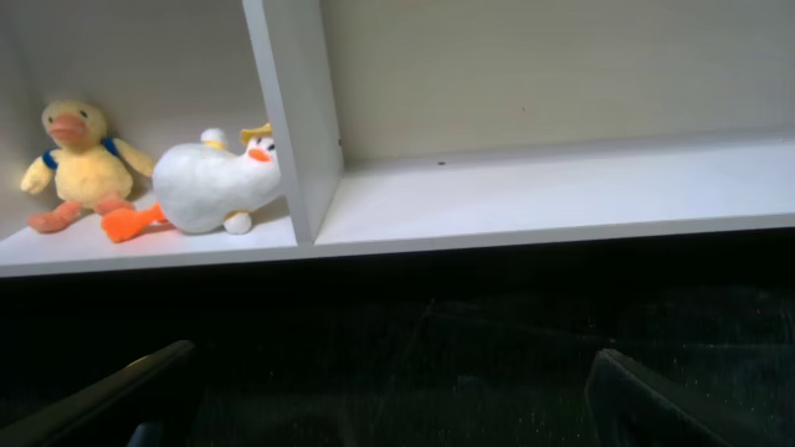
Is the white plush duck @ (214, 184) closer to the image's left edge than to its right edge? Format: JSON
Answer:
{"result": "yes"}
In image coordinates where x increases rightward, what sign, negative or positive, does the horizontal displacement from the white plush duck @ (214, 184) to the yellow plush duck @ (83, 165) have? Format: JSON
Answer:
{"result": "negative"}
